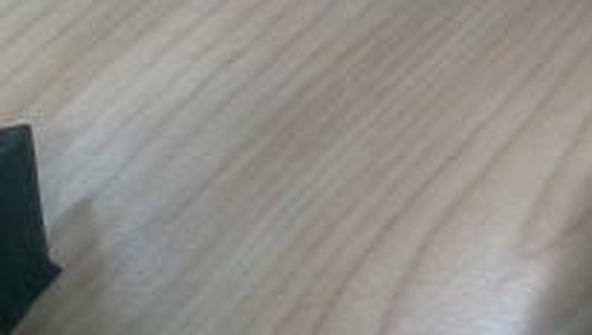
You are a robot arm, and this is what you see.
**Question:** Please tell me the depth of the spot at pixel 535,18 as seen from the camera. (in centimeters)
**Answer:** Somewhere near 11.5 cm.

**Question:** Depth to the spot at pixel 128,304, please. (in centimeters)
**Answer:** About 9.5 cm from the camera.

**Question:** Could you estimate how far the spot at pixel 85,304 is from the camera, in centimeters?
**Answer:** Looks like 9.5 cm.

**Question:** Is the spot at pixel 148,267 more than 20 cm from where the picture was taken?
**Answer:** no

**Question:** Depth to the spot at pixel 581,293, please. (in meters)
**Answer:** The camera is 0.096 m from the spot at pixel 581,293.

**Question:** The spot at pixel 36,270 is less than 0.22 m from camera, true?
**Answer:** yes

